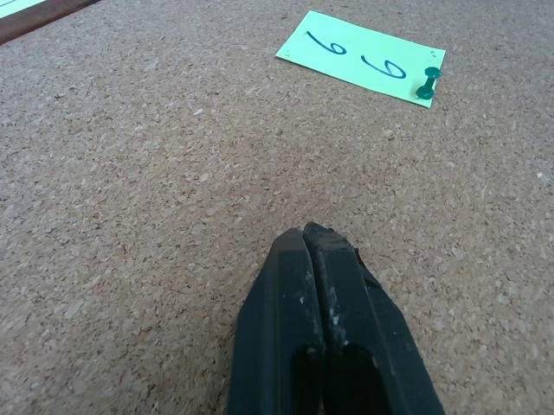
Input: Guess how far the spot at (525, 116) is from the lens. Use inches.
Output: It's 5.9 in away.
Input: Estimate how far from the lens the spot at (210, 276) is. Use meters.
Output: Maybe 0.099 m.
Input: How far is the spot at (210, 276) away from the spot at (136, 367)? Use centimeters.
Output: I'd say 2.9 cm.
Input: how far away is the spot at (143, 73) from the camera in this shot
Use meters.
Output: 0.154 m.
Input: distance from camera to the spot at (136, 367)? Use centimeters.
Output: About 8.3 cm.
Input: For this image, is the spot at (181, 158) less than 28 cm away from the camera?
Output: Yep.
